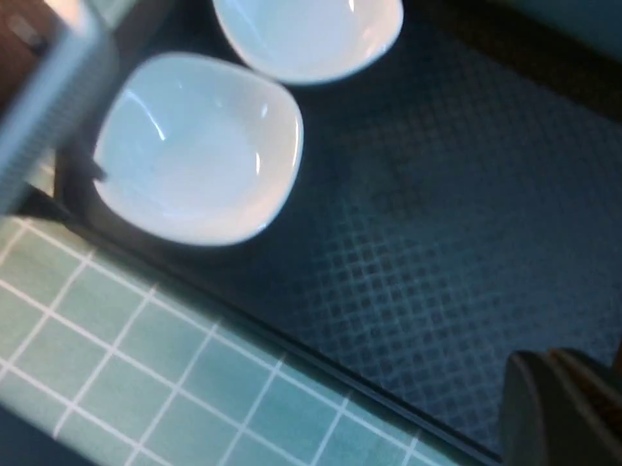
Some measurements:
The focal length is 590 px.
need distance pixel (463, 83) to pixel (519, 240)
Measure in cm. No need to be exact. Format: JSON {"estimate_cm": 13}
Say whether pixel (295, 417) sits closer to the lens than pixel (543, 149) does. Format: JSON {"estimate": true}
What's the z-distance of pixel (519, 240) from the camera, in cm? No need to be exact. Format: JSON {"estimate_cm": 40}
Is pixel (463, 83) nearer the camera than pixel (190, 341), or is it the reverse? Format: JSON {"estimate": "pixel (190, 341)"}
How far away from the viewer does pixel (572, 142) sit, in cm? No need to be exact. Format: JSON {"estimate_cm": 43}
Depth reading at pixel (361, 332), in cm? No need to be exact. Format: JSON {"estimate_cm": 38}
